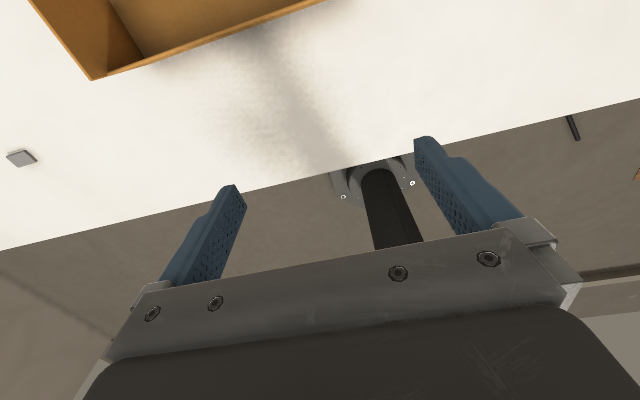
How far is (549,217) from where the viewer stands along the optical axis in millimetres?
1506

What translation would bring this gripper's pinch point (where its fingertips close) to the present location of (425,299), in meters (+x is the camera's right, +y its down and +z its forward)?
(0.022, 0.037, -0.100)

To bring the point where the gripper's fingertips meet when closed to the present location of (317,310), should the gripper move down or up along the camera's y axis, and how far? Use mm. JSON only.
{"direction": "down", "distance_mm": 42}

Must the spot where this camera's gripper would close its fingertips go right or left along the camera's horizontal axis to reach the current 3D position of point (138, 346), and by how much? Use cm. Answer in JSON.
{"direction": "left", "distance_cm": 4.9}

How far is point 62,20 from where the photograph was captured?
0.262 metres

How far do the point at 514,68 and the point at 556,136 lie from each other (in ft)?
3.882

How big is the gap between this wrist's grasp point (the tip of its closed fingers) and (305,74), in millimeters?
293

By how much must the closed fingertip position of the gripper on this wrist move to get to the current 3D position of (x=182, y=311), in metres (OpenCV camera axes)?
(-0.041, 0.047, -0.084)

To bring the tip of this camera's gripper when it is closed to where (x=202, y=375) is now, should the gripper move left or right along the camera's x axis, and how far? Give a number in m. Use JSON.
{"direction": "left", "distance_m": 0.027}

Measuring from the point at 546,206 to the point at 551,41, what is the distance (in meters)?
1.513

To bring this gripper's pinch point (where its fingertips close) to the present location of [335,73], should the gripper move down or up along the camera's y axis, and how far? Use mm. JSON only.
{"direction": "up", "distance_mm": 182}

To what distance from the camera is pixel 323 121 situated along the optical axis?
428 mm

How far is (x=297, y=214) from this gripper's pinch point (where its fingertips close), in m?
1.360

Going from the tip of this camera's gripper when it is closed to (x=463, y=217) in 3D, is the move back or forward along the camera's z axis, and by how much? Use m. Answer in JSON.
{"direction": "back", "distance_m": 0.064}

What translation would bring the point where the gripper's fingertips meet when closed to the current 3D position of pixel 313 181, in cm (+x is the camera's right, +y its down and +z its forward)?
(-3.7, -8.7, 120.3)

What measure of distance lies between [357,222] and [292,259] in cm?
56.1

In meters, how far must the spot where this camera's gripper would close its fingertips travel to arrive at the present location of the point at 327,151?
0.318

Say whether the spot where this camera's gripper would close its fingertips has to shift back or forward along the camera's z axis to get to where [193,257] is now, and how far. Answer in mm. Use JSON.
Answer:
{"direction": "back", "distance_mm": 44}

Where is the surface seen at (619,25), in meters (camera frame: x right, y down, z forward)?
(0.419, -0.244, 0.344)

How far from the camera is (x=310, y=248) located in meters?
1.687
